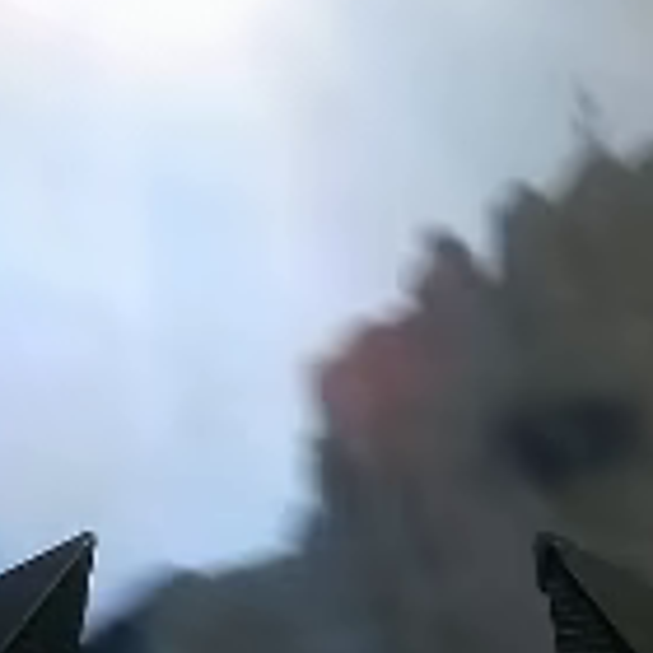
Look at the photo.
Calculate the distance from the surface at 165,613 to the surface at 515,235. [cm] Answer in a sentence.
From the surface at 165,613 to the surface at 515,235 it is 22.5 cm.
From the camera's viewpoint, is the surface at 165,613 closer in than the surface at 585,6?
yes
Please tell me the depth of the surface at 310,622 as seen from the camera. [cm] Answer in a sentence.
The distance between the camera and the surface at 310,622 comes out to 44.9 cm.
Estimate the true distance between the surface at 585,6 and the surface at 310,622. [cm] Answer in a sentence.
The surface at 310,622 lies at a distance from the surface at 585,6 of about 31.4 cm.
